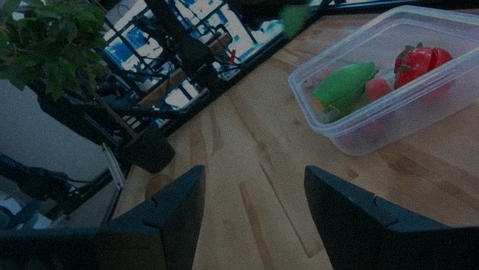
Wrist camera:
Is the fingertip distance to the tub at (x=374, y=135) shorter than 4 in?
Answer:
No
